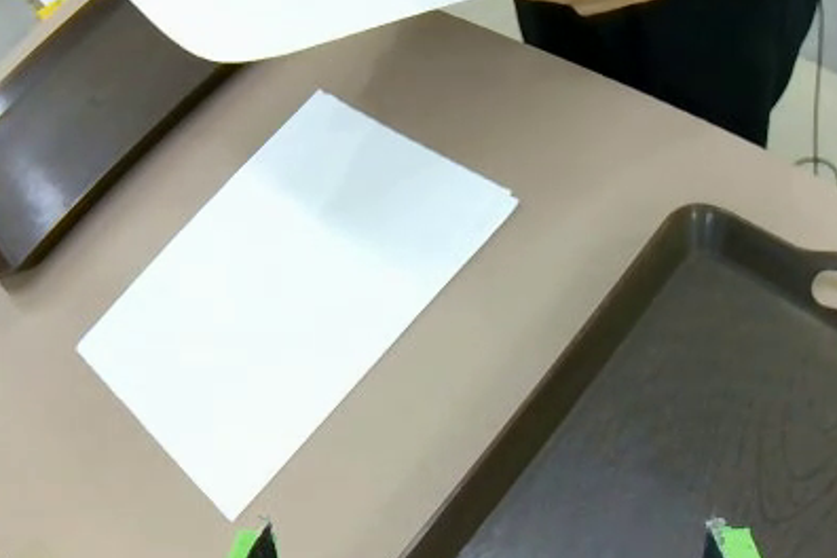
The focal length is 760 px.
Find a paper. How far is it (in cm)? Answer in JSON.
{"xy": [330, 239], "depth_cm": 55.2}
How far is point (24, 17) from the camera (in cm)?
248.2
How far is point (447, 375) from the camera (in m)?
0.487
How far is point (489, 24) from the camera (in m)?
1.929
